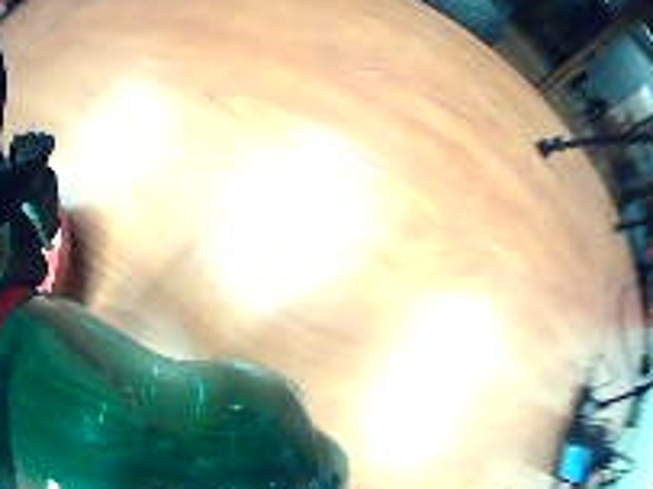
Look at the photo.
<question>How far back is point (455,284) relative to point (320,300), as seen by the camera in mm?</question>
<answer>39 millimetres</answer>
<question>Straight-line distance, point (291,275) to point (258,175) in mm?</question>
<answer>88 millimetres</answer>
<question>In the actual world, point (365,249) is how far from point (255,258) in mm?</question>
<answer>92 millimetres</answer>
